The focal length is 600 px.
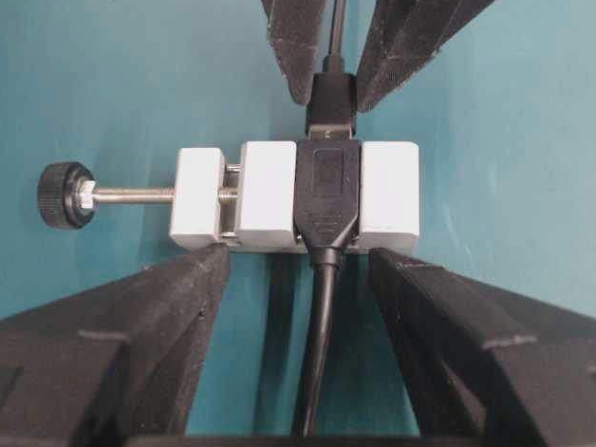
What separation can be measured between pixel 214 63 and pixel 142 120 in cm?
3.0

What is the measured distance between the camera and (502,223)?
16.7 cm

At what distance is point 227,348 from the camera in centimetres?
11.2

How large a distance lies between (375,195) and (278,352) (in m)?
0.050

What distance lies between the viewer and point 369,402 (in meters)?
0.126

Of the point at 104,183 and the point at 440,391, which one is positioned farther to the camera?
the point at 104,183

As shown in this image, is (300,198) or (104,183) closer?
(300,198)

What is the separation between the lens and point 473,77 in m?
0.183

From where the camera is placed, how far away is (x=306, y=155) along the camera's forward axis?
15.3 centimetres

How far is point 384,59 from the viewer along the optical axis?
0.135 meters

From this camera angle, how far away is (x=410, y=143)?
0.150m

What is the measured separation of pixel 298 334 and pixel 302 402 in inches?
1.31

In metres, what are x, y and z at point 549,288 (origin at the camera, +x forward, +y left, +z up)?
(0.160, -0.066, -0.017)

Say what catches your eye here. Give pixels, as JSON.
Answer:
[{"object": "black cable connector", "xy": [325, 195]}]

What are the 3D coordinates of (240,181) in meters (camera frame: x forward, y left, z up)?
(0.153, 0.015, 0.011)

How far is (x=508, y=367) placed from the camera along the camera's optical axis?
0.066m

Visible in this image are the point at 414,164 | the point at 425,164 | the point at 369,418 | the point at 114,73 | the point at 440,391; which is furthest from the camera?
the point at 114,73

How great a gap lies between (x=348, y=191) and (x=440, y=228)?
0.035 metres
